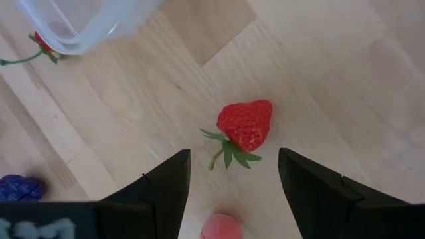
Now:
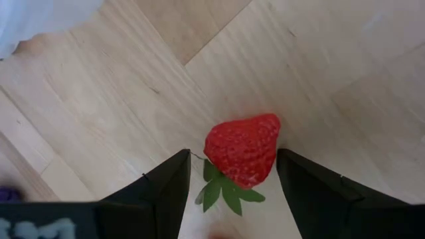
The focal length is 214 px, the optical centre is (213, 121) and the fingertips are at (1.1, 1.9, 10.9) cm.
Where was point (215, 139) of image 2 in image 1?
[224, 114]
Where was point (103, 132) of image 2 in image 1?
[131, 122]
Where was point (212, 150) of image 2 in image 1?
[223, 121]
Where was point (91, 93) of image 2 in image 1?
[125, 90]
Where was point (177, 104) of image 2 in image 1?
[194, 96]
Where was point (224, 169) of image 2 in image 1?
[232, 134]
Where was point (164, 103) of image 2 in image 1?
[183, 96]
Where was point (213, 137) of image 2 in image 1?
[223, 113]
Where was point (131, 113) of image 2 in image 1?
[156, 105]
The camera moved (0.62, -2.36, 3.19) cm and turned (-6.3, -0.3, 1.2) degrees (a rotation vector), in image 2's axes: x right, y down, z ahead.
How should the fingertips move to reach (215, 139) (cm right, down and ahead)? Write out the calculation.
Same point in image 1: (224, 114)
Lens distortion: small
Corrected for the turn = (224, 114) rotated by (6.3, 0.3, -1.2) degrees = (225, 90)
Shift in y = 90 - 139 = -49 px
Pixels from centre = 90 - 121 = -31 px
Depth = (focal length · move down - pixels from centre · move ahead) / shift = (214 · (-2.36) - (-31) · 3.19) / (-49) = (-505.04 - (-98.89)) / (-49) = -406.15 / (-49) = 8.3 cm
Right of the camera = (x - centre x) · depth / focal length = (215 - 213) · 8.3 / 214 = 0.1 cm
Down from the camera = (y - centre y) · depth / focal length = (139 - 121) · 8.3 / 214 = 0.7 cm
Offset = (right, down, depth) - fingertips = (0.1, 0.7, 8.3) - (1.1, 1.9, 10.9) = (-1.0, -1.2, -2.6) cm
Would the fingertips close on that exact spot? no
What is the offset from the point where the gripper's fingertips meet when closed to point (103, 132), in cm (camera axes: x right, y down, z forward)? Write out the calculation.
Same point in image 1: (131, 122)
Lens distortion: small
Corrected for the turn = (131, 122) rotated by (6.3, 0.3, -1.2) degrees = (132, 100)
Shift in y = 100 - 132 = -32 px
Pixels from centre = 100 - 121 = -21 px
Depth = (focal length · move down - pixels from centre · move ahead) / shift = (214 · (-2.36) - (-21) · 3.19) / (-32) = (-505.04 - (-66.99)) / (-32) = -438.05 / (-32) = 13.7 cm
Right of the camera = (x - centre x) · depth / focal length = (103 - 213) · 13.7 / 214 = -7.0 cm
Down from the camera = (y - centre y) · depth / focal length = (132 - 121) · 13.7 / 214 = 0.7 cm
Offset = (right, down, depth) - fingertips = (-7.0, 0.7, 13.7) - (1.1, 1.9, 10.9) = (-8.1, -1.2, 2.8) cm
Would the fingertips close on that exact spot? no
